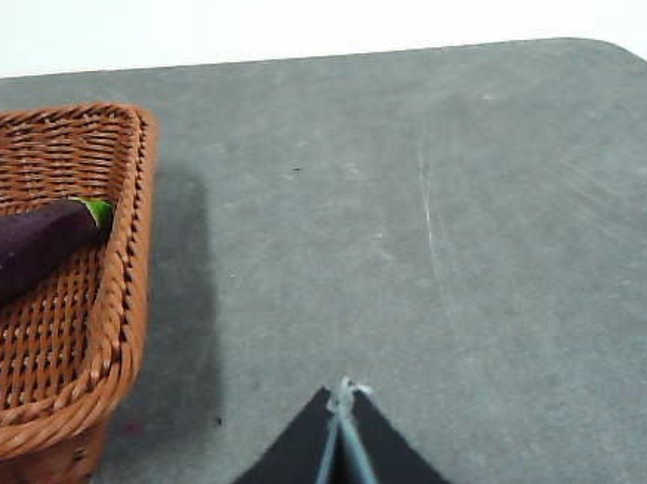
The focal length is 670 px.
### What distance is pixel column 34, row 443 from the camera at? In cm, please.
20.3 cm

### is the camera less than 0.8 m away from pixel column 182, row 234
yes

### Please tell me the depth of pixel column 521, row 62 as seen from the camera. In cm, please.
69.9 cm

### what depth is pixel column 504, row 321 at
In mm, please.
334 mm

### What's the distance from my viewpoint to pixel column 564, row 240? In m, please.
0.396 m

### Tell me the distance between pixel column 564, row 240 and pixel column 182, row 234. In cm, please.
23.3 cm

